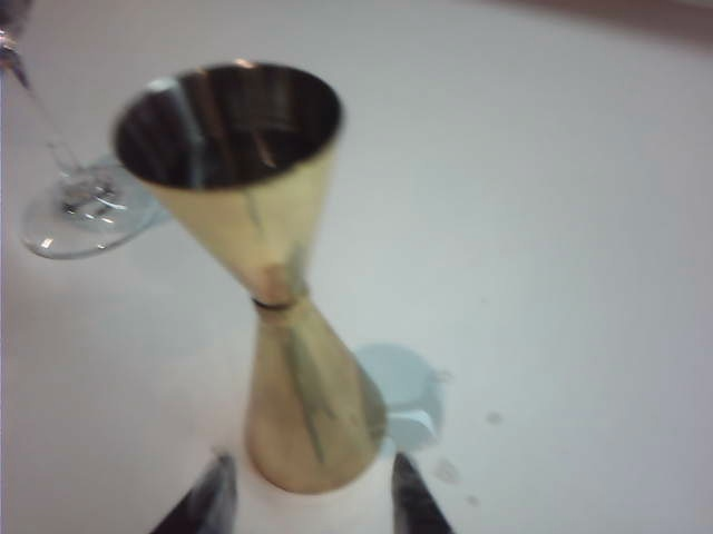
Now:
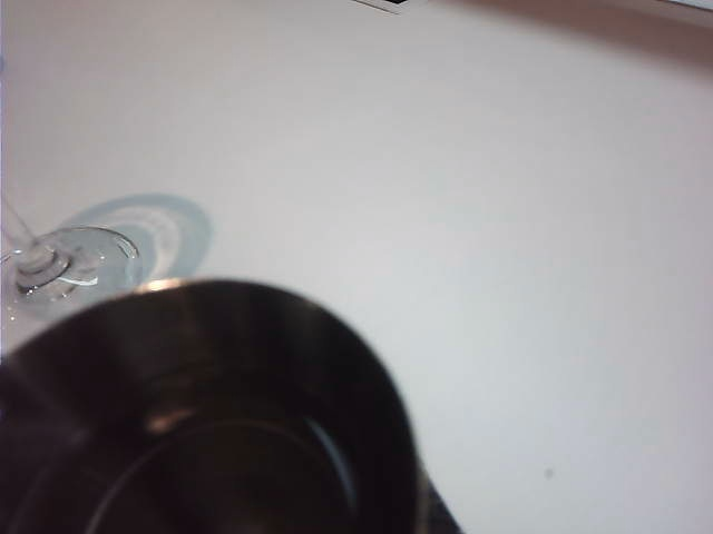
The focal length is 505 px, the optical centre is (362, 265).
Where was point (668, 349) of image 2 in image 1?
[575, 226]
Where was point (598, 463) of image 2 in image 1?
[518, 297]
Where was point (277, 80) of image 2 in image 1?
[263, 51]
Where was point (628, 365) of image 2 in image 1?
[544, 238]
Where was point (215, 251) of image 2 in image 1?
hidden
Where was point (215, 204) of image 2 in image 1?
hidden
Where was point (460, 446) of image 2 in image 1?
[418, 294]
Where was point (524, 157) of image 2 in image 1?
[471, 102]
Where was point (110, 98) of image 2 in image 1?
[117, 70]
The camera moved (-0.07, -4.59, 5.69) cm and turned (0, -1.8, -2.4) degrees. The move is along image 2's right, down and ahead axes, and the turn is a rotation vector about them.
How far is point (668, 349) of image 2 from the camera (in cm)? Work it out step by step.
In image 1: (575, 226)
Lens distortion: small
With the camera's turn undone = (575, 226) rotated by (0, 1.8, 2.4) degrees = (595, 235)
Shift in y = 235 − 349 = -114 px
Pixels from centre = 235 − 265 = -30 px
Depth = (focal length × move down − pixels from centre × move ahead) ÷ shift = (505 × (-4.59) − (-30) × 5.69) ÷ (-114) = (-2317.95 − (-170.7)) ÷ (-114) = -2147.25 ÷ (-114) = 18.8 cm
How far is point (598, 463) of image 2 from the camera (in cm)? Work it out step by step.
In image 1: (518, 297)
Lens distortion: small
With the camera's turn undone = (518, 297) rotated by (0, 1.8, 2.4) degrees = (534, 304)
Shift in y = 304 − 463 = -159 px
Pixels from centre = 304 − 265 = 39 px
Depth = (focal length × move down − pixels from centre × move ahead) ÷ shift = (505 × (-4.59) − 39 × 5.69) ÷ (-159) = (-2317.95 − 221.91) ÷ (-159) = -2539.86 ÷ (-159) = 16.0 cm
